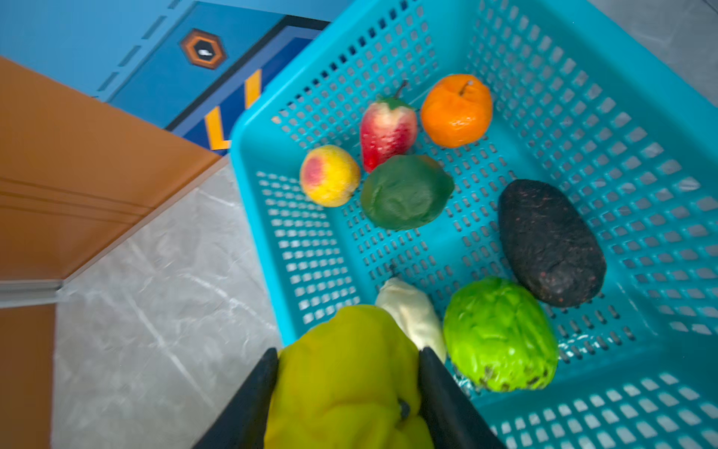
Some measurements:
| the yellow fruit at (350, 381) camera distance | 0.07 m. |
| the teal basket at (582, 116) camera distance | 0.16 m. |
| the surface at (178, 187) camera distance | 0.49 m. |
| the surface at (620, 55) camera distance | 0.13 m. |
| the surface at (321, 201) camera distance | 0.27 m. |
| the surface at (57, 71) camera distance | 0.27 m. |
